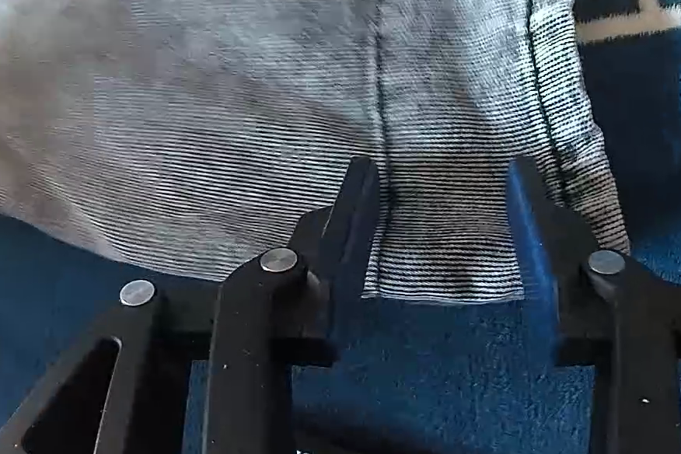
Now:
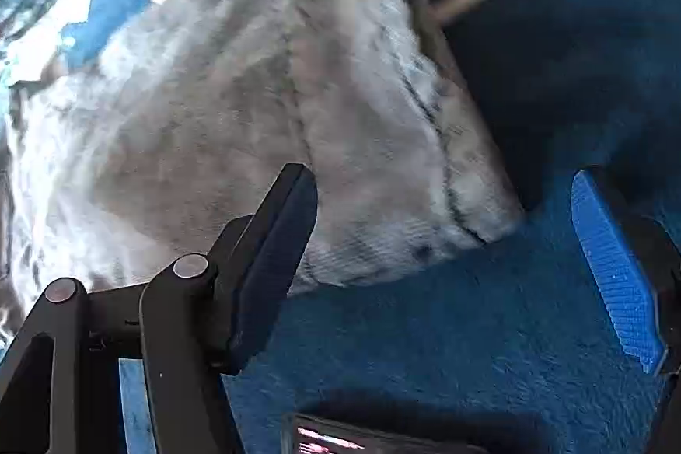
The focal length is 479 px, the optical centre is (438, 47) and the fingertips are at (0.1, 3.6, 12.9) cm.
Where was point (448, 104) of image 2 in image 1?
[590, 150]
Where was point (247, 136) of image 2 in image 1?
[300, 77]
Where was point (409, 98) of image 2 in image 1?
[538, 123]
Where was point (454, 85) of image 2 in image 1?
[598, 133]
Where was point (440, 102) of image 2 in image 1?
[580, 144]
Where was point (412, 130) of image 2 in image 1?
[530, 159]
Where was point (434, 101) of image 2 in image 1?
[573, 140]
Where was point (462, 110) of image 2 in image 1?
[601, 162]
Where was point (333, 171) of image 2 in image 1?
[417, 167]
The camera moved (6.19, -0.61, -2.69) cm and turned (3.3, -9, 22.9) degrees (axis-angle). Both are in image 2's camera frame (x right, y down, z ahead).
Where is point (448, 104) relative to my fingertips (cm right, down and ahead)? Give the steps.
Match in image 1: (590, 150)
Lens distortion: small
Without the rotation = (590, 150) rotated by (-3.3, 9, -22.9) degrees = (715, 98)
Shift in x = 715 - 448 = 267 px
Pixels from centre = 715 - 438 = 277 px
Depth = (focal length × move right - pixels from centre × move ahead) / shift = (479 × 6.19 - 277 × (-2.69)) / 267 = (2965.01 - (-745.13)) / 267 = 3710.14 / 267 = 13.9 cm
Right of the camera = (x - centre x) × depth / focal length = (448 - 438) × 13.9 / 479 = 0.3 cm
Down from the camera = (y - centre y) × depth / focal length = (104 - 47) × 13.9 / 479 = 1.7 cm
Offset = (right, down, depth) - fingertips = (0.3, 1.7, 13.9) - (0.1, 3.6, 12.9) = (0.2, -1.9, 1.0) cm
Would closing now pinch that exact spot? maybe
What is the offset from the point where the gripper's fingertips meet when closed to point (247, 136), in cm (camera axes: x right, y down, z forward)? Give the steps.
Match in image 1: (300, 77)
Lens distortion: large, but it has little effect on this depth
Without the rotation = (300, 77) rotated by (-3.3, 9, -22.9) degrees = (403, 139)
Shift in x = 403 - 247 = 156 px
Pixels from centre = 403 - 438 = -35 px
Depth = (focal length × move right - pixels from centre × move ahead) / shift = (479 × 6.19 - (-35) × (-2.69)) / 156 = (2965.01 - 94.15) / 156 = 2870.86 / 156 = 18.4 cm
Right of the camera ≈ -7.9 cm
Down from the camera ≈ 3.7 cm
Offset = (right, down, depth) - fingertips = (-7.9, 3.7, 18.4) - (0.1, 3.6, 12.9) = (-8.0, 0.1, 5.5) cm
Would closing now pinch that exact spot? no
